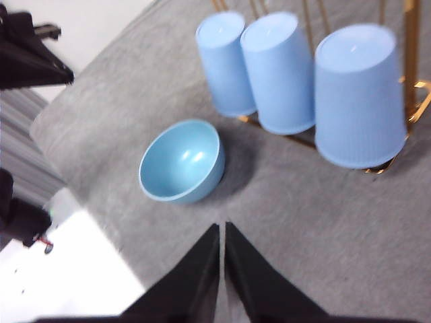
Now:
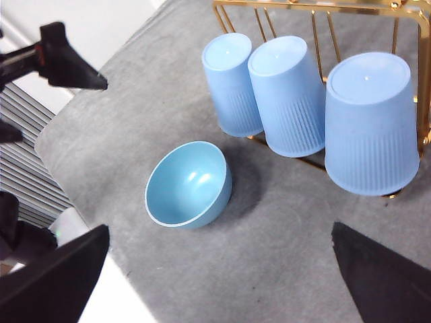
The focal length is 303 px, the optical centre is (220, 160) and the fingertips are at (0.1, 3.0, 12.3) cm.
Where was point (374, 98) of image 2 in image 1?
[360, 65]
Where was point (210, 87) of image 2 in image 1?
[204, 66]
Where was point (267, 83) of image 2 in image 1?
[259, 57]
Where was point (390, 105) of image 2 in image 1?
[376, 73]
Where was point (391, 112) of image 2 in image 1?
[377, 79]
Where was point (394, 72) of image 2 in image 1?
[381, 42]
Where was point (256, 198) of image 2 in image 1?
[249, 176]
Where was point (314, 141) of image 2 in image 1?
[304, 118]
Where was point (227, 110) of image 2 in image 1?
[221, 88]
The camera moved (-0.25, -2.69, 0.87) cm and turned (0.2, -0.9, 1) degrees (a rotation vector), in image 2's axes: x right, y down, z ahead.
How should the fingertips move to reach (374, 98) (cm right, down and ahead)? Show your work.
Same point in image 1: (360, 65)
Lens distortion: small
With the camera's turn undone = (360, 65) rotated by (-0.2, 0.9, -1) degrees = (364, 63)
Disparity in y = 63 - 98 = -35 px
Pixels from centre = 63 - 160 = -97 px
Depth = (focal length * move down - pixels from centre * move ahead) / disparity = (303 * (-2.69) - (-97) * 0.87) / (-35) = (-815.07 - (-84.39)) / (-35) = -730.68 / (-35) = 20.9 cm
Right of the camera = (x - centre x) * depth / focal length = (374 - 220) * 20.9 / 303 = 10.6 cm
Down from the camera = (y - centre y) * depth / focal length = (98 - 160) * 20.9 / 303 = -4.3 cm
Offset = (right, down, depth) - fingertips = (10.6, -4.3, 20.9) - (0.1, 3.0, 12.3) = (10.5, -7.3, 8.6) cm
Would closing now pinch that exact spot? no
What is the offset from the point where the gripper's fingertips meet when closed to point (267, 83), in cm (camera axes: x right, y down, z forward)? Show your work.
Same point in image 1: (259, 57)
Lens distortion: small
With the camera's turn undone = (259, 57) rotated by (-0.2, 0.9, -1) degrees = (262, 57)
Disparity in y = 57 - 83 = -26 px
Pixels from centre = 57 - 160 = -103 px
Depth = (focal length * move down - pixels from centre * move ahead) / disparity = (303 * (-2.69) - (-103) * 0.87) / (-26) = (-815.07 - (-89.61)) / (-26) = -725.46 / (-26) = 27.9 cm
Right of the camera = (x - centre x) * depth / focal length = (267 - 220) * 27.9 / 303 = 4.3 cm
Down from the camera = (y - centre y) * depth / focal length = (83 - 160) * 27.9 / 303 = -7.1 cm
Offset = (right, down, depth) - fingertips = (4.3, -7.1, 27.9) - (0.1, 3.0, 12.3) = (4.2, -10.1, 15.6) cm
Would closing now pinch that exact spot? no
